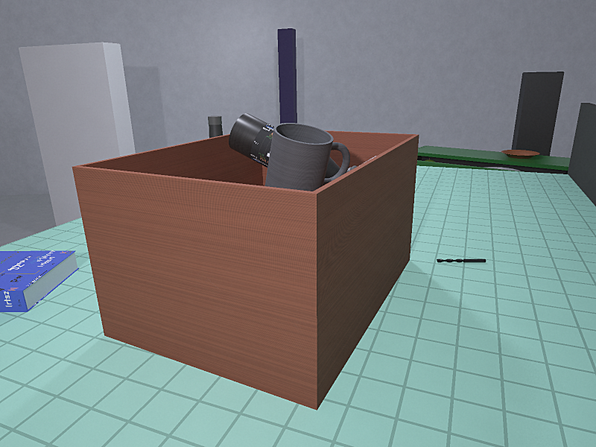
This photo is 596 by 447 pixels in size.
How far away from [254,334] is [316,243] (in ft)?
0.422

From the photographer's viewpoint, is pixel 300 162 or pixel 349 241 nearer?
pixel 349 241

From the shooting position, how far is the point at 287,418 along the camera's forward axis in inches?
16.16

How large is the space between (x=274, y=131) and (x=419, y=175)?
0.974 m

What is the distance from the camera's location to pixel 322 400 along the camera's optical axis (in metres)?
0.429

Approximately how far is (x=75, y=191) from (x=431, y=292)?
7.735 ft

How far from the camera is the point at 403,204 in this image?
0.649m

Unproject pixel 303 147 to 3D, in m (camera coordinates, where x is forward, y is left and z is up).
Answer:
(0.497, -0.007, 0.089)

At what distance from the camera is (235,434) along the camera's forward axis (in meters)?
0.393

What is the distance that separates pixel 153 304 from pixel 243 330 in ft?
0.404

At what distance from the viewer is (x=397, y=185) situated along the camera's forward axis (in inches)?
23.54

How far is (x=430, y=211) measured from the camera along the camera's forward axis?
101.9cm

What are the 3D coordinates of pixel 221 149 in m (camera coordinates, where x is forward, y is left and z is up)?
(0.707, 0.127, 0.123)

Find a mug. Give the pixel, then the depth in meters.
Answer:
(302, 157), 0.503 meters

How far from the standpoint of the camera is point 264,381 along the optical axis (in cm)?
44.1

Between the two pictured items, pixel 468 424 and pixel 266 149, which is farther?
pixel 266 149

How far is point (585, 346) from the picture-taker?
1.671 ft

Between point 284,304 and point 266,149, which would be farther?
point 266,149
